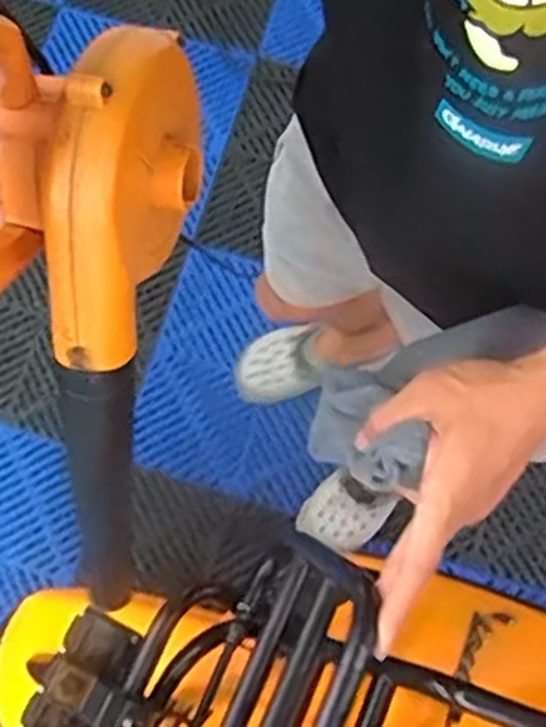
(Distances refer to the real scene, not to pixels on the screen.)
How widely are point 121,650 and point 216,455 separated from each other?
796 millimetres

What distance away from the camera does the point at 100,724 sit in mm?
591

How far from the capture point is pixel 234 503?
4.788 ft

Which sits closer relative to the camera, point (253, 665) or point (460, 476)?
point (460, 476)

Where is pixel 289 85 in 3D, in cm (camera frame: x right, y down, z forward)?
(3.1, -52.1, 163.1)

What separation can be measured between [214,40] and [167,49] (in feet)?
3.983

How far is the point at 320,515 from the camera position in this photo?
141.3 cm

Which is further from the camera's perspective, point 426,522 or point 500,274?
point 500,274

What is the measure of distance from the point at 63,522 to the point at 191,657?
2.609 ft

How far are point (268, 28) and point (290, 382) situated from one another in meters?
0.694

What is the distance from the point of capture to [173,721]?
72.8cm

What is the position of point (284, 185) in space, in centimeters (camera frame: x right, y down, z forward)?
(1.1, -16.1, 79.1)

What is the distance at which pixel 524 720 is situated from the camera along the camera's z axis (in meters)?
0.528

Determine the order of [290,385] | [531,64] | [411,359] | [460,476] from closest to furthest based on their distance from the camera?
[531,64]
[460,476]
[411,359]
[290,385]

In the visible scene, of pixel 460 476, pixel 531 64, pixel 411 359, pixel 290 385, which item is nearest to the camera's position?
pixel 531 64

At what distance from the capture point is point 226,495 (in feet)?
4.801

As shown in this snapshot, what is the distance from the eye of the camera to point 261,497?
146.1cm

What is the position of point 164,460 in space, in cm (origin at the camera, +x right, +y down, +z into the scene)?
(-17.8, 15.6, 147.0)

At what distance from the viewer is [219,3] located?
1677 mm

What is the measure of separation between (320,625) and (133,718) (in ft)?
0.482

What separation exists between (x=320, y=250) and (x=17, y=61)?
14.56 inches

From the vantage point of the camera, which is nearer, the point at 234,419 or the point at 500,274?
the point at 500,274

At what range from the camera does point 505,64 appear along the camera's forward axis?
1.221 feet
